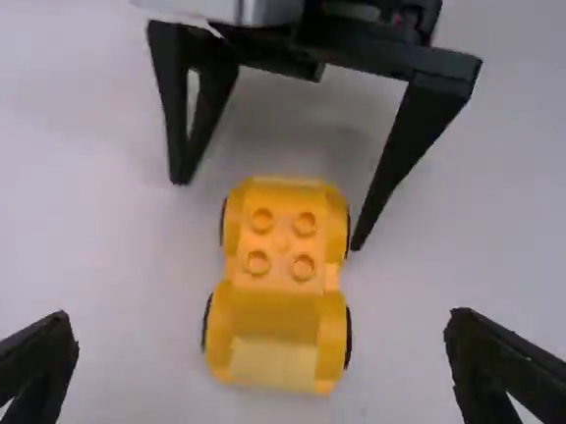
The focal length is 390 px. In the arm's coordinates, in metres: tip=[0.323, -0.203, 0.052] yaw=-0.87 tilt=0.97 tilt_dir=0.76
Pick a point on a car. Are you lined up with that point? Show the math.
Car: pixel (276, 318)
Where the gripper would land, going straight down: (275, 355)
Error right in the image ≈ 0.001 m
Error up in the image ≈ 0.012 m
Image right, in the arm's axes = (cos(yaw), sin(yaw)) = (cos(-0.87), sin(-0.87)) = (0.645, -0.764)
Image up, in the arm's axes = (-sin(yaw), cos(yaw)) = (0.764, 0.645)
Move = error right × image right + error up × image up = 0.001 × (0.645, -0.764) + 0.012 × (0.764, 0.645) = (0.010, 0.007) m
Goal = tip + move = (0.323, -0.203) + (0.010, 0.007) = (0.333, -0.196) m
Length of the move = √(0.010² + 0.007²) = 0.012 m
Lined up (within 0.02 m)? 0.012 < 0.02, so yes
